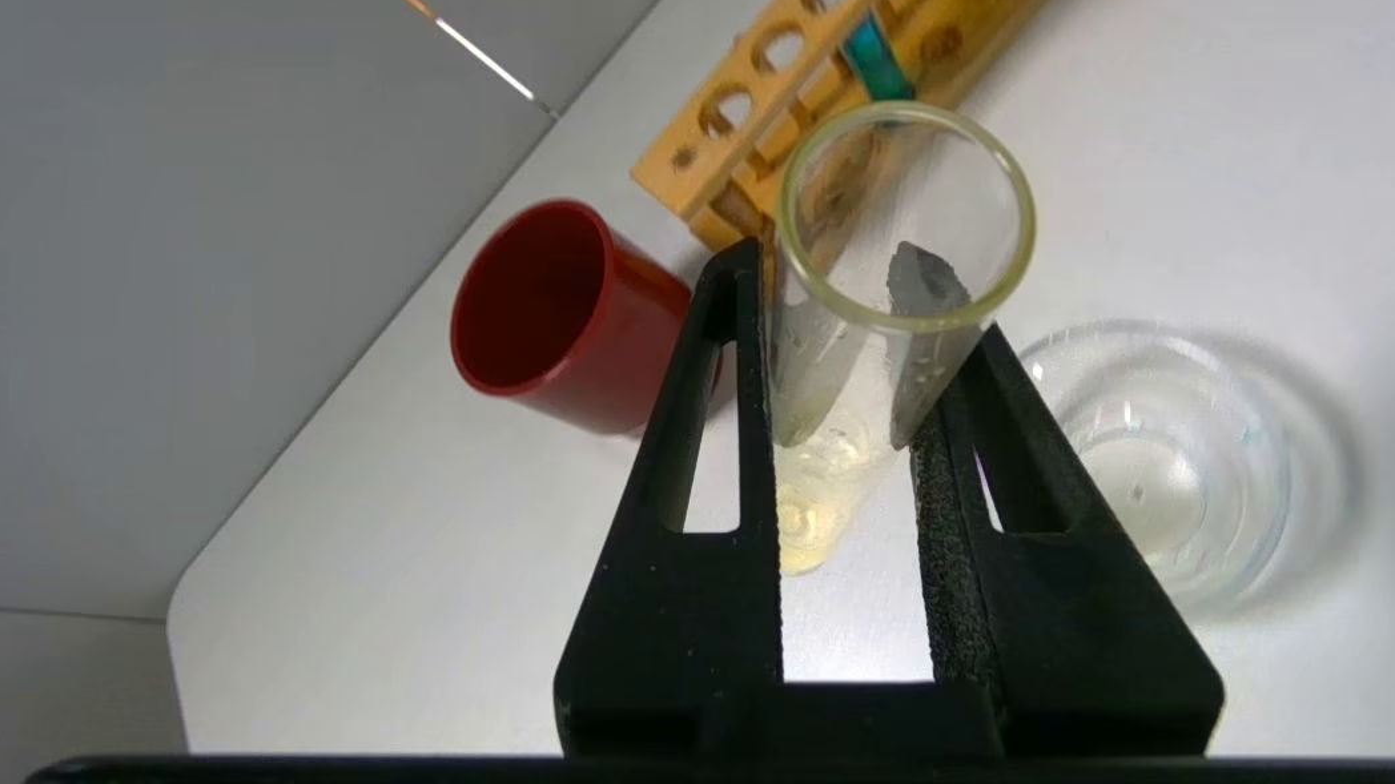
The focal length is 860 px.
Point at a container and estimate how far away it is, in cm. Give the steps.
Location: (1162, 465)
Edges: (1107, 321), (1263, 569)
Apparent size = √((1263 - 1107)² + (569 - 321)²) = 293 px
Physical size ≈ 9.1 cm
Distance = focal length · physical size / apparent size = 860 · 9.1 / 293 = 26.7 cm
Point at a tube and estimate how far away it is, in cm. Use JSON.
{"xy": [831, 451], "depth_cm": 11.0}
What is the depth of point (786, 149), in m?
0.395
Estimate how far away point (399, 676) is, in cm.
41.3
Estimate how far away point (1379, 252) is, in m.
0.270
